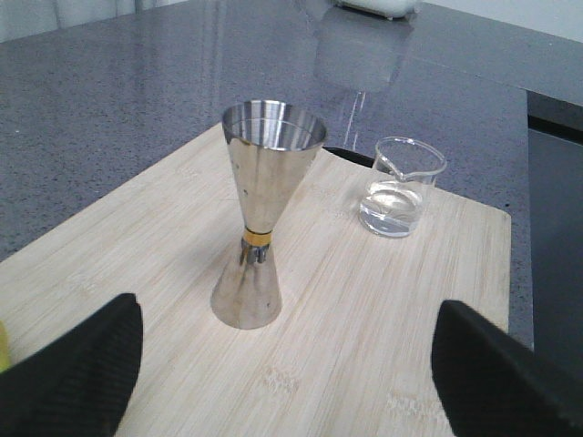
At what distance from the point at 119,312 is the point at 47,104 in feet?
1.37

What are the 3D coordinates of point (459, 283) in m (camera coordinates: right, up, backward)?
(0.115, -0.057, -0.311)

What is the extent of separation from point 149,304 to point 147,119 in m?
0.26

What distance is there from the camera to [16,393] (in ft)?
0.23

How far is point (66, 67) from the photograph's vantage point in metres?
0.52

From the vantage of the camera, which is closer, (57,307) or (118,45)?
(57,307)

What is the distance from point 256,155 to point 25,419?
0.13m

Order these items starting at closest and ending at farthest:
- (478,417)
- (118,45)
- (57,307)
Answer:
(478,417) → (57,307) → (118,45)

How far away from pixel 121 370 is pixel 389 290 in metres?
0.22

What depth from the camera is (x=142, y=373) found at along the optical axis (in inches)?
8.47

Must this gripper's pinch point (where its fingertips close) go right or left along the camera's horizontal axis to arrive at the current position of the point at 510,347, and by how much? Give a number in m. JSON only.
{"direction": "right", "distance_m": 0.044}

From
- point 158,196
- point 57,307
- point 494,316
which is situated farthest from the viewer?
point 158,196

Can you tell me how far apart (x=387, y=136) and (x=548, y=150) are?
43.7cm

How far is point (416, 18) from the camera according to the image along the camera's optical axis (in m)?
1.09

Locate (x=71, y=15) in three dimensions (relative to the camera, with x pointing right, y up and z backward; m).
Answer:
(-0.319, 0.268, -0.655)

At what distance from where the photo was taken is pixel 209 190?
1.134 ft

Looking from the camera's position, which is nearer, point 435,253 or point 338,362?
point 338,362

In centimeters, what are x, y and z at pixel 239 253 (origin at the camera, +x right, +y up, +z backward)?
(-2.9, -2.9, -24.2)

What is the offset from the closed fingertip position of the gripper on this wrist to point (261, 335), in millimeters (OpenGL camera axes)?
(-16, -41, -131)

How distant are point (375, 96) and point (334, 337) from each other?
438mm

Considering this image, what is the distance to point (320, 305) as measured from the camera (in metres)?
0.27

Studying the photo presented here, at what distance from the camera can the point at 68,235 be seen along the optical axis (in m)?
0.28

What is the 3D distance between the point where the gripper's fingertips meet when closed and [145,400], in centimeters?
12.4

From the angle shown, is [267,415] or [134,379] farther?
[267,415]

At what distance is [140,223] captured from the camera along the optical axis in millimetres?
301

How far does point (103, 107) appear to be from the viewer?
1.508 ft

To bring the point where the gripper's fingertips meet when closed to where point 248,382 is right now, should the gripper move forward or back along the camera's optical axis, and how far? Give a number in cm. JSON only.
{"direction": "forward", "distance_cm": 10.5}
